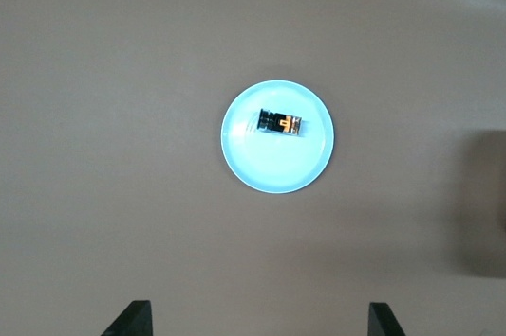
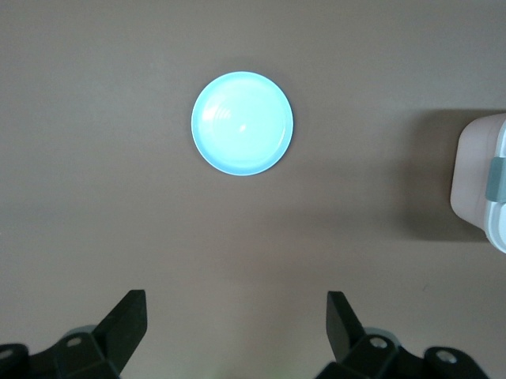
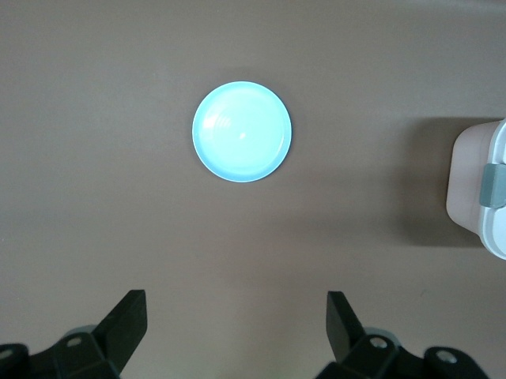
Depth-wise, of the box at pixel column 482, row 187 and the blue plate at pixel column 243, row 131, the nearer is the box.
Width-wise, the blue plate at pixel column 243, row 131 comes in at nineteen centimetres.
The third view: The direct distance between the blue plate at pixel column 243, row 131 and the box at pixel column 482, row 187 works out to forty centimetres.
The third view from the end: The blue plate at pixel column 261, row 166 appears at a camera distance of sixty-two centimetres.
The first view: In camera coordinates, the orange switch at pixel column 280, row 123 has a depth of fifty-eight centimetres.
